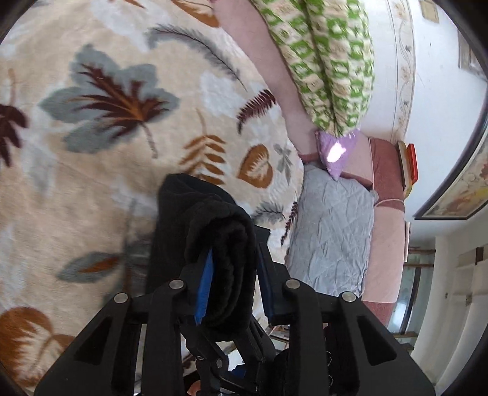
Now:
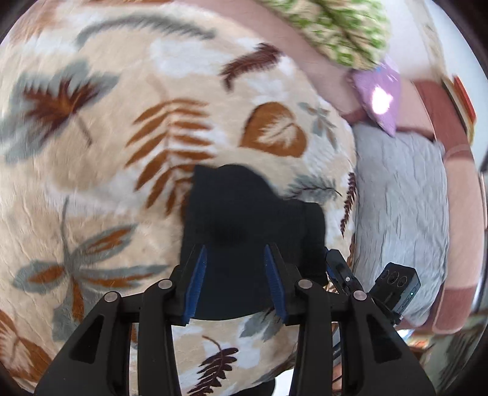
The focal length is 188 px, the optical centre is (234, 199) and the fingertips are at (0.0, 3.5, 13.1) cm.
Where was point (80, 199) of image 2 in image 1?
[145, 203]
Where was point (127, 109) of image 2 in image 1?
[182, 135]
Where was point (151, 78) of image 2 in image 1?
[198, 110]
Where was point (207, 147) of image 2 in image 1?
[220, 175]
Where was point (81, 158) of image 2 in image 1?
[148, 168]
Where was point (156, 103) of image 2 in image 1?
[199, 135]
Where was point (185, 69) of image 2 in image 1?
[219, 108]
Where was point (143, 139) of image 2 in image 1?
[188, 163]
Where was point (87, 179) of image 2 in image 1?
[152, 187]
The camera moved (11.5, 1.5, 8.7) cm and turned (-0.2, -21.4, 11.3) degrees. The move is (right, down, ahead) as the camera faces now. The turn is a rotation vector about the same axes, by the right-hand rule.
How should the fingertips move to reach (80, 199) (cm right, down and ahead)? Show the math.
Match in image 1: (145, 203)
Lens distortion: too large to triangulate
Depth ≈ 12.5 cm
Right of the camera ≈ -13.6 cm
Down from the camera ≈ 0.0 cm
Offset = (right, down, depth) - fingertips = (-13.6, 0.0, 12.5) - (0.0, 3.5, 13.1) = (-13.6, -3.5, -0.6) cm
If I closed now, would that point be between the fingertips? no
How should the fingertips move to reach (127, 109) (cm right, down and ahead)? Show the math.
Match in image 1: (182, 135)
Lens distortion: too large to triangulate
Depth ≈ 15.6 cm
Right of the camera ≈ -11.1 cm
Down from the camera ≈ -9.4 cm
Offset = (right, down, depth) - fingertips = (-11.1, -9.4, 15.6) - (0.0, 3.5, 13.1) = (-11.1, -12.9, 2.5) cm
If I closed now, would that point be between the fingertips? no
